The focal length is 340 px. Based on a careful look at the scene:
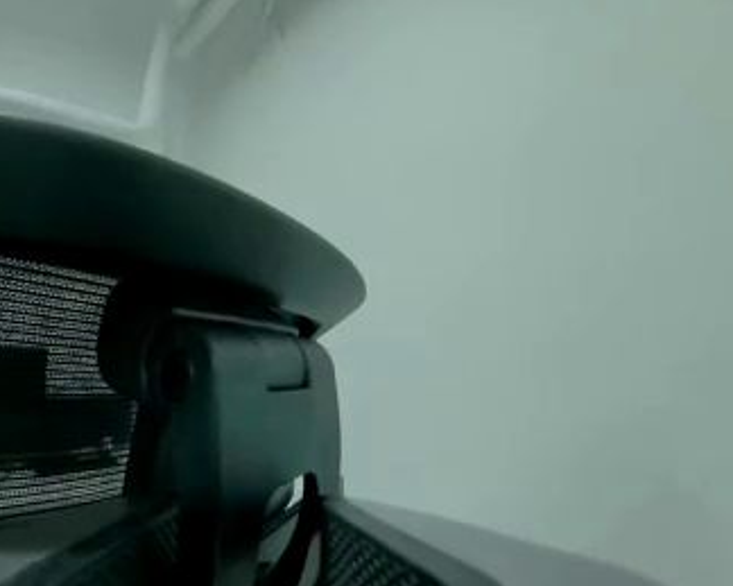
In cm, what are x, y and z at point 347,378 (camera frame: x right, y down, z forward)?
(-4.7, 23.8, 94.2)

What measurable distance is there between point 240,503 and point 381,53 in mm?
1274

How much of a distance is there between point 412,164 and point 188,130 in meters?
1.395

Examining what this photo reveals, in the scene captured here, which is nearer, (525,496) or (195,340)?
(195,340)

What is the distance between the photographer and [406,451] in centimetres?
82.4

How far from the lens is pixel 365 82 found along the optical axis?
1061mm

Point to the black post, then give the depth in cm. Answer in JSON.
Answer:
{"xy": [213, 421], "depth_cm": 7.7}

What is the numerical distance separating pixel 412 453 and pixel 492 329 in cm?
34.8

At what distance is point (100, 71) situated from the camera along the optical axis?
3.611 feet

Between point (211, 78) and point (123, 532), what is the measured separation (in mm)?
2129

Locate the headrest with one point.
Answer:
[19, 193]

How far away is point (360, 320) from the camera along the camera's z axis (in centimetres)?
95.4

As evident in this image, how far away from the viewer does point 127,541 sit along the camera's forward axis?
5.3 cm

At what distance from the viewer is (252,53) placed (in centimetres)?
142.9

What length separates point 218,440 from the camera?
7.6 centimetres

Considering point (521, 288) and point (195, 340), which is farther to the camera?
point (521, 288)

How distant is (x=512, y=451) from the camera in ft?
2.323

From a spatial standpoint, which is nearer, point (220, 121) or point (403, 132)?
point (403, 132)

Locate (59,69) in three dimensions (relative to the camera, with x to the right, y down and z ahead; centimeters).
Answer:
(-119.4, -103.5, 94.2)
